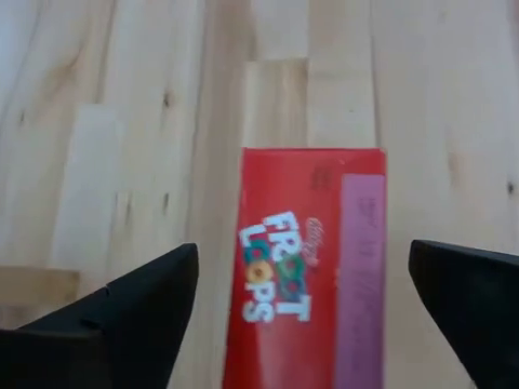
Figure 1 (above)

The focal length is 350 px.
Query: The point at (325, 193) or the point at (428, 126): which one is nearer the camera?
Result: point at (325, 193)
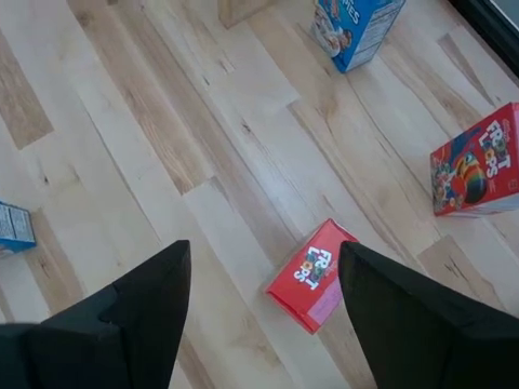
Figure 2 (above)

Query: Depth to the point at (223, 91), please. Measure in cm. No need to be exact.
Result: 42
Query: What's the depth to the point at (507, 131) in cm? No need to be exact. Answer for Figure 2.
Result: 29
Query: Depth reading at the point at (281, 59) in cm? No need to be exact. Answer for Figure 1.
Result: 25
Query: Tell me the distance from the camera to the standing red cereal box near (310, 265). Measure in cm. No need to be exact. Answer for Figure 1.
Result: 9
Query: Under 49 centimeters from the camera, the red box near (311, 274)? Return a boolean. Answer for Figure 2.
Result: True
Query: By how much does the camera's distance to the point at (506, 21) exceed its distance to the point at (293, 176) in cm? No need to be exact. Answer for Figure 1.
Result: 13
